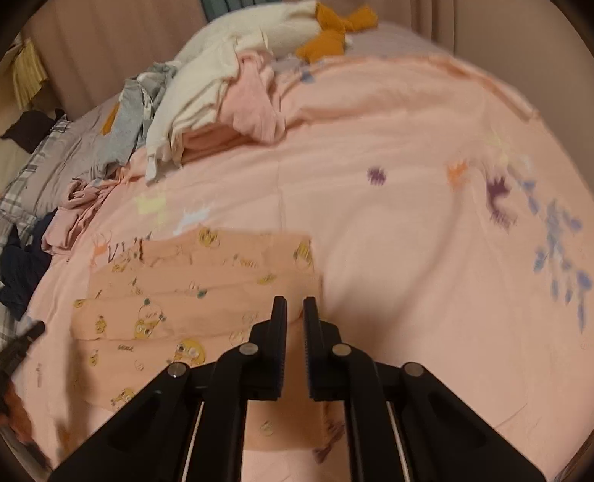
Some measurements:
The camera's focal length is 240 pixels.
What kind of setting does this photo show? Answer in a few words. On top of a bed
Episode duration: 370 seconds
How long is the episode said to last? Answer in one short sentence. The episode is said to last 370 seconds.
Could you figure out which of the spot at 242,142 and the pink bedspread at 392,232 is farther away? The spot at 242,142.
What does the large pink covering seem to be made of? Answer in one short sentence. It seems to be made of soft woven fabric, such as cotton.
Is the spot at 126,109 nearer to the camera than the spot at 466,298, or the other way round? Pretty sure it's the spot at 466,298.
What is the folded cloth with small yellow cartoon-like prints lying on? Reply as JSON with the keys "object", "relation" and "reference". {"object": "folded cloth with small yellow prints", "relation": "on", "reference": "pink bedspread"}
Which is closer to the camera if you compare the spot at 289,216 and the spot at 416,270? the spot at 416,270
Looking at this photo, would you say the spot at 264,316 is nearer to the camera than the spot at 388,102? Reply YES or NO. YES
